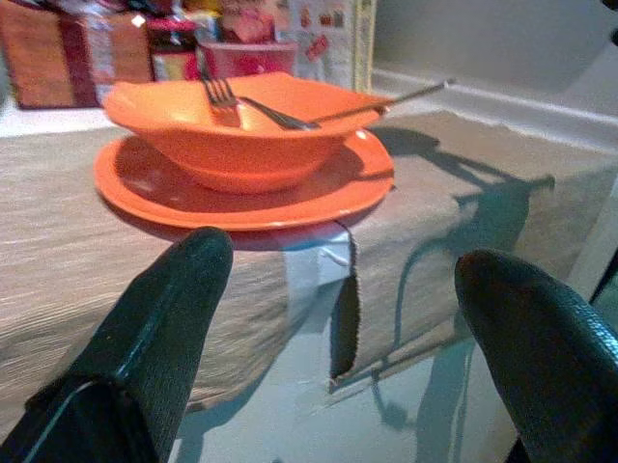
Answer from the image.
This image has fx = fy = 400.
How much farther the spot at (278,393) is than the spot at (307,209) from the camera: 2.8 inches.
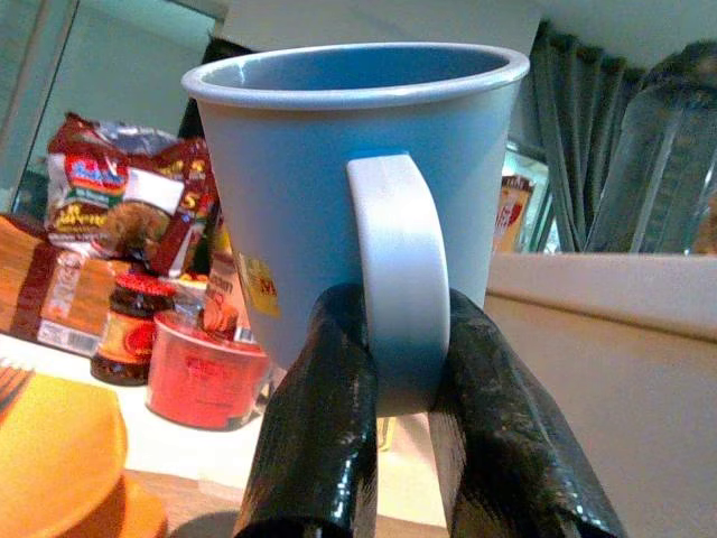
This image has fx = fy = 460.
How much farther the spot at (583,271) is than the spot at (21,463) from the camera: 3.7 inches.
